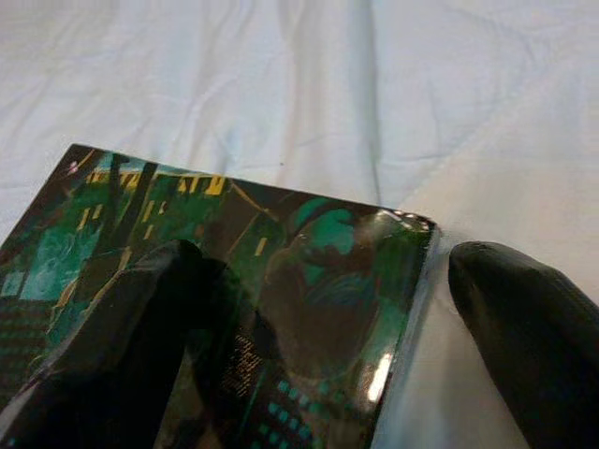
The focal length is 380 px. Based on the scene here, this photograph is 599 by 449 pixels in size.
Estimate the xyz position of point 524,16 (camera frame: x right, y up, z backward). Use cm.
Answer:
(7.8, 7.1, -13.1)

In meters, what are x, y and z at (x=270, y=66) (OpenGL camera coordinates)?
(-0.012, 0.068, -0.166)

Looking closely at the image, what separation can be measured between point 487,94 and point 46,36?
30.0 cm

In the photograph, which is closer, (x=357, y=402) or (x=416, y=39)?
(x=357, y=402)

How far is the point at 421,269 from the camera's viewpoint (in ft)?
0.286

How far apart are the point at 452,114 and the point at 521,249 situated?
49 millimetres

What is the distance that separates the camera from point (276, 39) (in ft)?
0.575

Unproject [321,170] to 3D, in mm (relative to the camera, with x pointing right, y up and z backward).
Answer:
(8, 17, -126)

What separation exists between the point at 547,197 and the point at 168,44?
198mm

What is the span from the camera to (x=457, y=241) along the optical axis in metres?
0.101

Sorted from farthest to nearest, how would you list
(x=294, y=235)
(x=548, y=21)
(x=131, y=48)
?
(x=131, y=48), (x=548, y=21), (x=294, y=235)

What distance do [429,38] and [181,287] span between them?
12.4cm

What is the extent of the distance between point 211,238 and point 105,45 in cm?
19.3

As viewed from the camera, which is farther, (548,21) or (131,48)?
(131,48)

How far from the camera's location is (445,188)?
109 millimetres

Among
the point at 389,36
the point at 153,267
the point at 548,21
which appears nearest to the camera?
the point at 153,267

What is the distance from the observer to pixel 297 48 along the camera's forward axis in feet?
0.545

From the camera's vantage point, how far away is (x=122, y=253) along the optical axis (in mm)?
119

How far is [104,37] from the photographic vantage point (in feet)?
0.791

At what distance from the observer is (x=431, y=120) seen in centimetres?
12.3

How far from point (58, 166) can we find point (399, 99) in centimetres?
13.7

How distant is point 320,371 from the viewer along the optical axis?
8.5 centimetres

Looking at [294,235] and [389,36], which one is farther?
[389,36]
